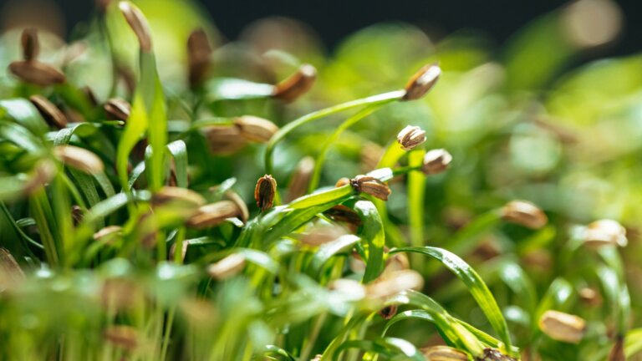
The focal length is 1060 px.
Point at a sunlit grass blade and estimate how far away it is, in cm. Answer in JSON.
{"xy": [471, 287], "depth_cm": 9.5}
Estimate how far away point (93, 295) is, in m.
0.081
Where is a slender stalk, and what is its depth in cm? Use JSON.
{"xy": [325, 114], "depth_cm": 10.3}
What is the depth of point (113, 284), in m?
0.082
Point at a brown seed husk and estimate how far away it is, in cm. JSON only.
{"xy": [394, 283], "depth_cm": 8.6}
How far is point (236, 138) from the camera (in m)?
0.110
